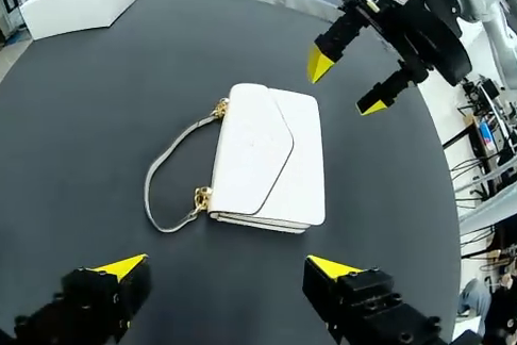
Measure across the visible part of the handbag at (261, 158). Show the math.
True size ≈ 22.7 cm
Endpoints: (157, 158), (321, 158)
Size in the image = 321 − 157 = 164 px
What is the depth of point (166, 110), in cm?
34.8
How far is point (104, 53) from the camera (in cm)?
39.0
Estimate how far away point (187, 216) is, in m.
0.28
